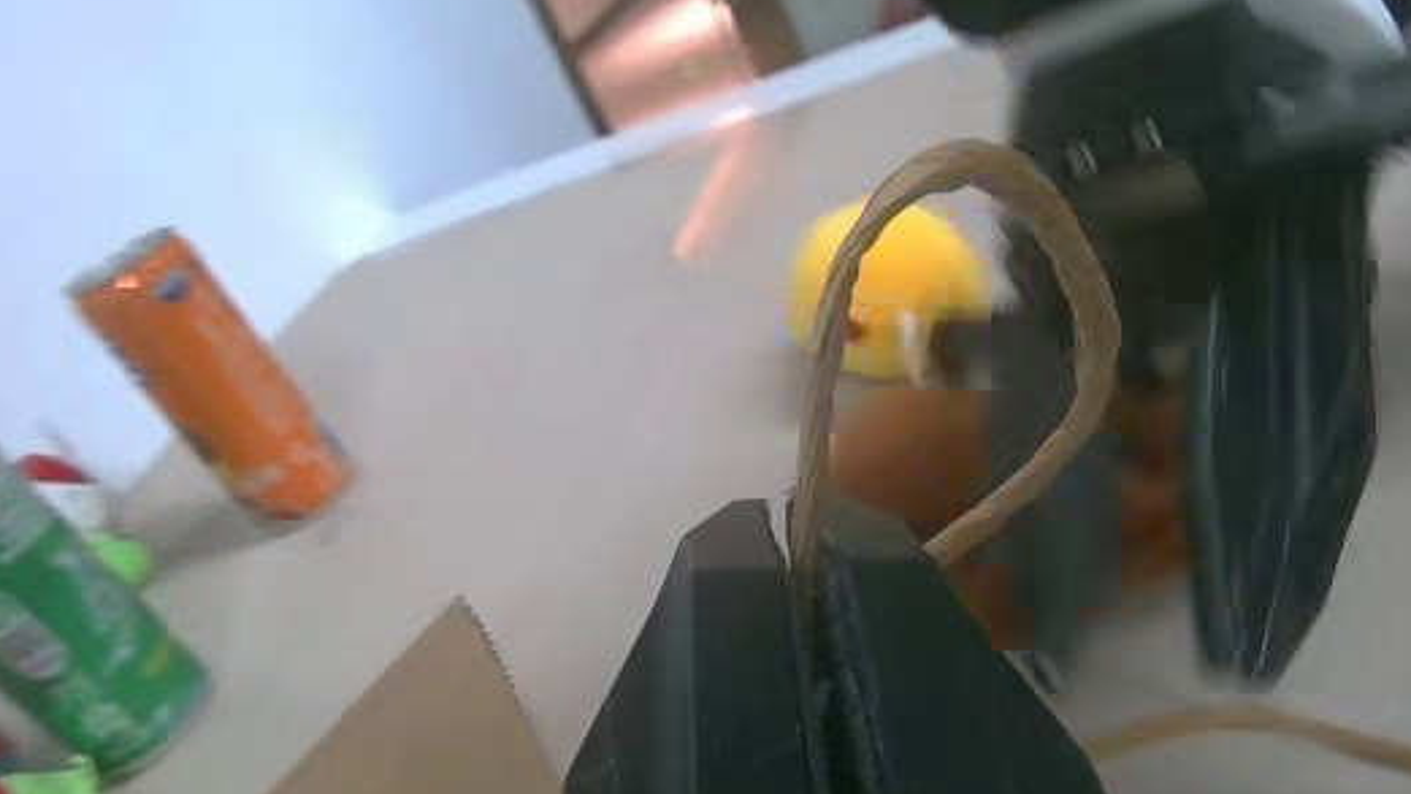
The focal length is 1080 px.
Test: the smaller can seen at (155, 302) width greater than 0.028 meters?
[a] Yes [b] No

[a]

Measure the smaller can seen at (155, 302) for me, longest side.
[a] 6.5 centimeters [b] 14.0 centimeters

[b]

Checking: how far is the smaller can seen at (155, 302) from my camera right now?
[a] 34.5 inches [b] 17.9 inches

[b]

